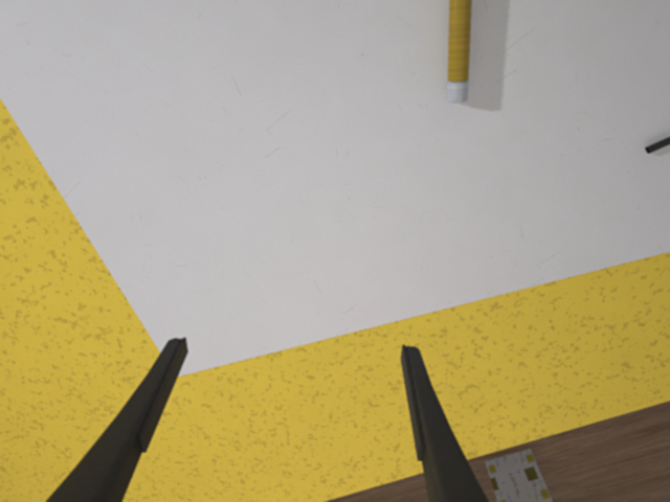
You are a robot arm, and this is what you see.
Taking depth into account, point (63, 59) and point (196, 17) are 9.3 centimetres apart.
Taking depth into account, point (653, 188) and point (144, 82) are 36.3 centimetres apart.
Taking depth into account, point (534, 97) and point (71, 8) are 30.0 centimetres apart.
In camera coordinates, point (653, 188) has a depth of 33.6 centimetres.
In this image, the depth of point (71, 8) is roughly 28.9 centimetres.
